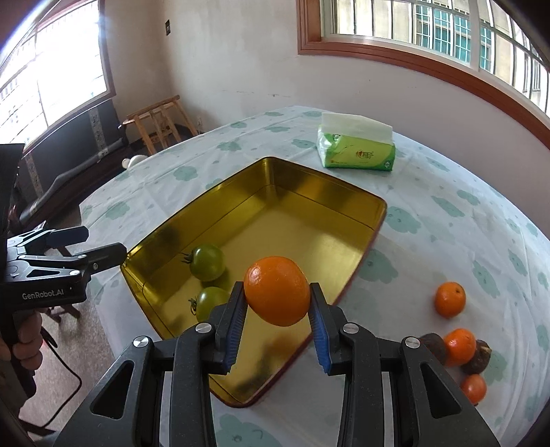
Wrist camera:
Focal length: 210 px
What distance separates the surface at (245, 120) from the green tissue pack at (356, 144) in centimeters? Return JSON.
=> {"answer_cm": 38.5}
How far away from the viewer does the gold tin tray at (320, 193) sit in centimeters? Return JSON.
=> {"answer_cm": 26.5}
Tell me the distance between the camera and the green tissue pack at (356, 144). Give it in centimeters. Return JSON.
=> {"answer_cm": 31.1}
